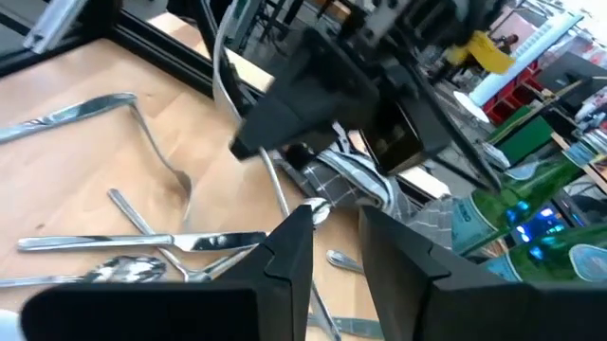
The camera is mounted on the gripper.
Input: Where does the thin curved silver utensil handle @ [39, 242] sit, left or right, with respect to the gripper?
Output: left
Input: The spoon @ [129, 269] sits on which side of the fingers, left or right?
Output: left
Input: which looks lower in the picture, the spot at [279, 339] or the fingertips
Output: the spot at [279, 339]
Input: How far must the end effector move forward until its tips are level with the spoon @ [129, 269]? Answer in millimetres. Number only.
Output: 115
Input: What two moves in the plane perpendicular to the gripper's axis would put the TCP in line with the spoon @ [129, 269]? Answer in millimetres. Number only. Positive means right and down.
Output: [-155, 112]
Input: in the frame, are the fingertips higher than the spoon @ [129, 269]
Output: yes
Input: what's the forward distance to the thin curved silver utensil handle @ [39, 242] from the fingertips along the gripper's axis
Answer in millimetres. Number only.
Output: 117
